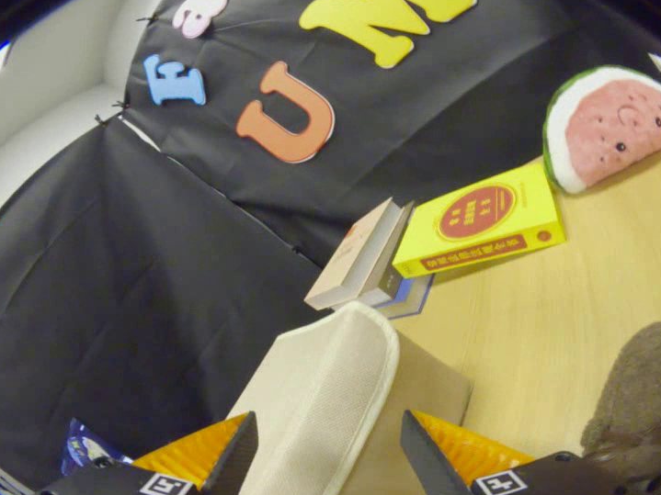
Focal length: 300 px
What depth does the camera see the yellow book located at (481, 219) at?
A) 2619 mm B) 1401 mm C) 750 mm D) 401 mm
D)
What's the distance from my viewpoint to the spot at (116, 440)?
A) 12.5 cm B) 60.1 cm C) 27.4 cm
B)
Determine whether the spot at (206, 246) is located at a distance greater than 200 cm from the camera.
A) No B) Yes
A)
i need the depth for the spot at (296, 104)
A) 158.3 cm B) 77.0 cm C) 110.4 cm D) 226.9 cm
B)
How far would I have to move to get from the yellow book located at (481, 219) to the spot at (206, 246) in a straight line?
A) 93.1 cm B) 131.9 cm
A)
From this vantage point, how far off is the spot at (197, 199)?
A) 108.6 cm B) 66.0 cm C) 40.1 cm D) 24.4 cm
A)
